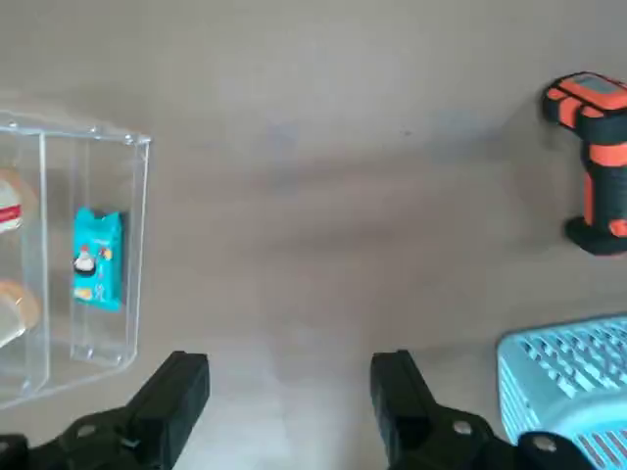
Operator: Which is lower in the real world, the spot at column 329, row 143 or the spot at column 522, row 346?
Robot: It's the spot at column 329, row 143.
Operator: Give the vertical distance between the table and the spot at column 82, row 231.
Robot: It's 0.034m up.
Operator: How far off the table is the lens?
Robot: It's 0.460m up.
